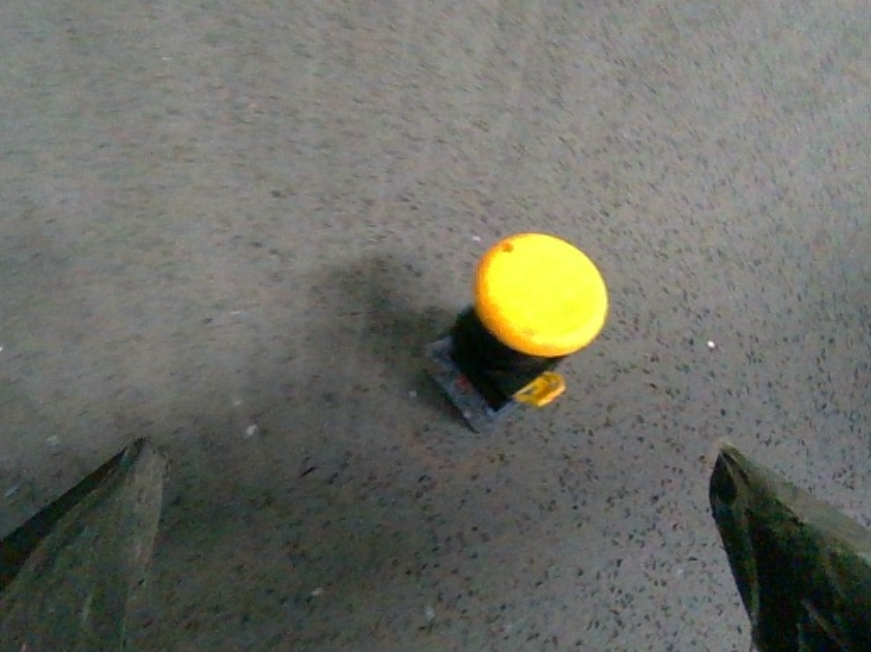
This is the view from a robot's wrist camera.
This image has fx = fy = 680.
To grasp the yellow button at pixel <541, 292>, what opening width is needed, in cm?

3 cm

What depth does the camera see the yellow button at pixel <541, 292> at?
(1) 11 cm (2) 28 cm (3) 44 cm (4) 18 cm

(4) 18 cm

